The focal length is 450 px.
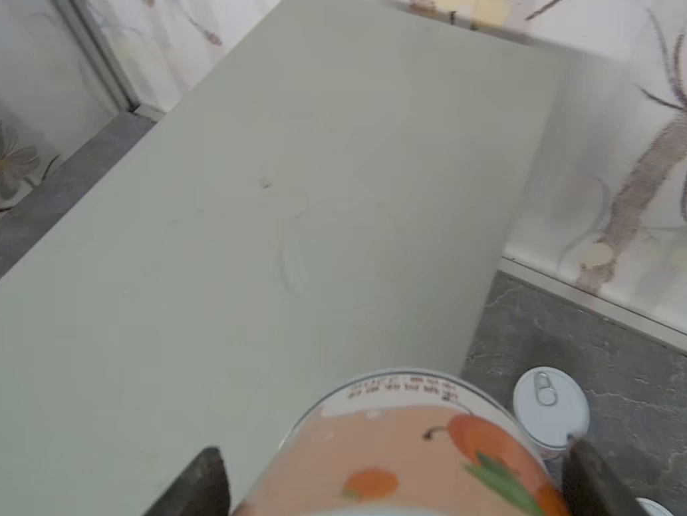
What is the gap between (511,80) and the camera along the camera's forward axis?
26.6 cm

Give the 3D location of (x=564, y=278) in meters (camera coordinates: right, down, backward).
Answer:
(0.307, 0.025, -0.594)

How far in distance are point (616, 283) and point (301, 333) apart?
510mm

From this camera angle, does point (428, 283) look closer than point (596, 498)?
No

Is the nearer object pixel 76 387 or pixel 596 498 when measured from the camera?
pixel 596 498

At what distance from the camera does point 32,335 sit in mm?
217

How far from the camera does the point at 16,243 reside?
2.255 ft

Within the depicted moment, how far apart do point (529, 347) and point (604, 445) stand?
0.121m

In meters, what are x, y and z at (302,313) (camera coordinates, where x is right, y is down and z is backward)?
(-0.016, 0.022, -0.208)

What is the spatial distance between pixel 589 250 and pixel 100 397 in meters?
0.533

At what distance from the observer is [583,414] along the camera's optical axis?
0.443m

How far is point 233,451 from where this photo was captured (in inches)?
7.26

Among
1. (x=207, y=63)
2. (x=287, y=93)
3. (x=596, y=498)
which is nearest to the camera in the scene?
(x=596, y=498)

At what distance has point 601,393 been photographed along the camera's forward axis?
0.508 metres

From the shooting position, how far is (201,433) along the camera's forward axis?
0.619 feet

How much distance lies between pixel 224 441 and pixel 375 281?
0.283 feet

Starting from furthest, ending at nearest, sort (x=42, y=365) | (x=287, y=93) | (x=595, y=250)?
(x=595, y=250), (x=287, y=93), (x=42, y=365)

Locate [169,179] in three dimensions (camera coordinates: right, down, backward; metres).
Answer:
(-0.092, -0.041, -0.253)

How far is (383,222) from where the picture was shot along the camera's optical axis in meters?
0.226

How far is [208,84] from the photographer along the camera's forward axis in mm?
288

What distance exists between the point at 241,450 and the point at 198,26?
583 mm

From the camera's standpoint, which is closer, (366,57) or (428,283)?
(428,283)

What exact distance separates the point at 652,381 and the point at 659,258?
13.5 cm
